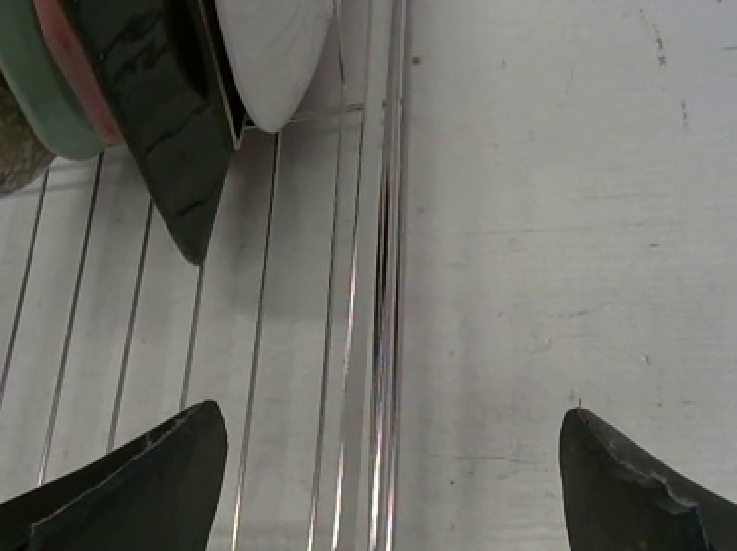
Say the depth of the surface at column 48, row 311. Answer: approximately 0.379 m
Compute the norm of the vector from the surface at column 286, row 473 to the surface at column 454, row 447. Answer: approximately 0.069 m
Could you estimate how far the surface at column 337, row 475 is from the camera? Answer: approximately 0.298 m
